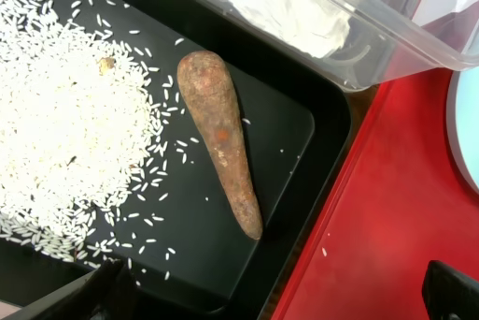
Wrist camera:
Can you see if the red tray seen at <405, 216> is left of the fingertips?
No.
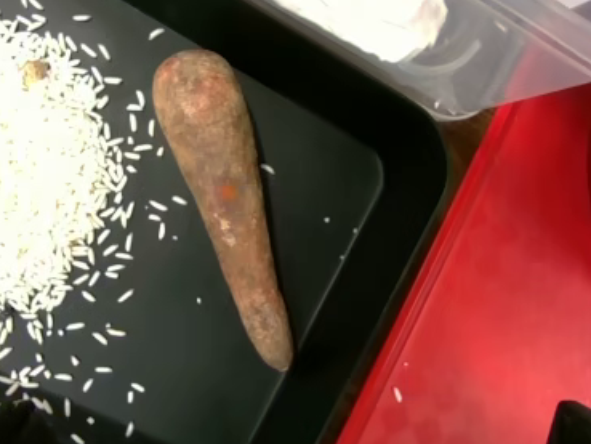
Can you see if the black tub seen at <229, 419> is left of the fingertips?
Yes.
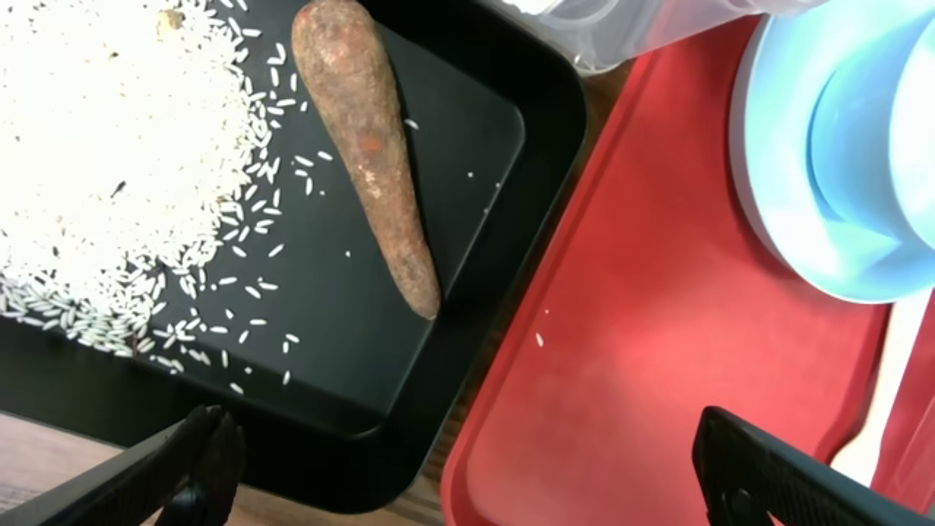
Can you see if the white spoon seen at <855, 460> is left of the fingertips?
No.
